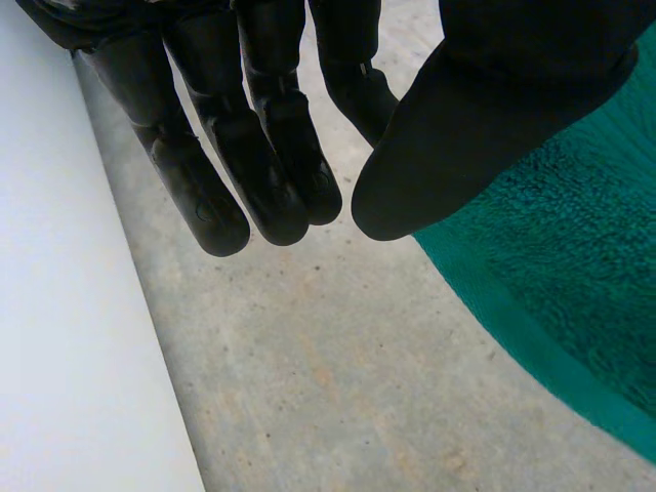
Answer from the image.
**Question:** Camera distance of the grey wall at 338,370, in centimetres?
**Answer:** approx. 57.8cm

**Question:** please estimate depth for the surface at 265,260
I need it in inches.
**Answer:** approx. 27.0in

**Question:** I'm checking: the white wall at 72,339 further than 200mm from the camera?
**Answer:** yes

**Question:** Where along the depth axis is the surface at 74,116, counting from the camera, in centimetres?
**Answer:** approx. 83.5cm

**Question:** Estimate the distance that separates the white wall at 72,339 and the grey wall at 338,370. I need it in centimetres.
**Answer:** approx. 34.4cm

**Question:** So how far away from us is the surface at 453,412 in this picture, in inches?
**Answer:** approx. 20.3in

